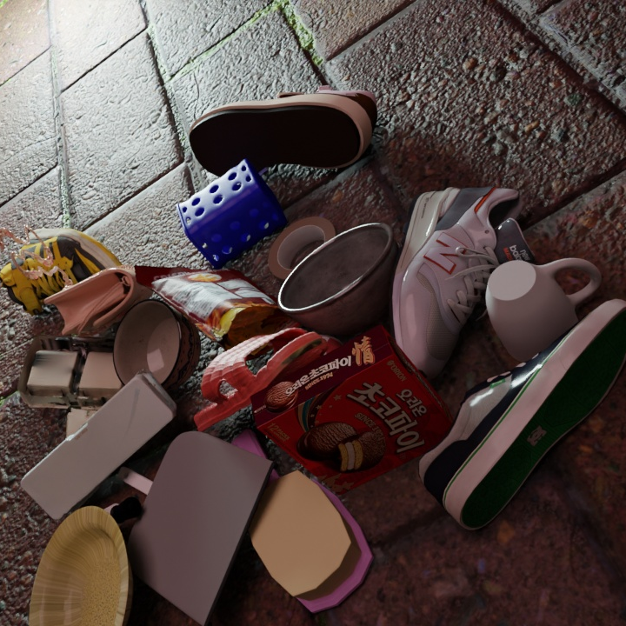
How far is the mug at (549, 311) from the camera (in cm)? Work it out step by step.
Opposite edges: (487, 283), (600, 283)
Real span parallel to the image plane ~ 10.4 cm
Span in the image = 600 - 487 = 113 px
Focal length ~ 800 px
Distance = focal length * real span / span in the image = 800 * 10.4 / 113 = 73.6 cm
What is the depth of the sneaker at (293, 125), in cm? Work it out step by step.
Opposite edges: (188, 137), (375, 124)
Real span parallel to the image plane ~ 26.0 cm
Span in the image = sqrt((375 - 188)**2 + (137 - 124)**2) = 187 px
Distance = focal length * real span / span in the image = 800 * 26.0 / 187 = 111.2 cm
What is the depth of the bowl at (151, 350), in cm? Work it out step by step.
Opposite edges: (165, 302), (165, 389)
Real span parallel to the image plane ~ 10.7 cm
Span in the image = 389 - 302 = 87 px
Distance = focal length * real span / span in the image = 800 * 10.7 / 87 = 98.4 cm
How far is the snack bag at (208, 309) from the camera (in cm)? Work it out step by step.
Opposite edges: (135, 268), (292, 323)
Real span parallel to the image plane ~ 19.6 cm
Span in the image = sqrt((292 - 135)**2 + (323 - 268)**2) = 166 px
Distance = focal length * real span / span in the image = 800 * 19.6 / 166 = 94.5 cm
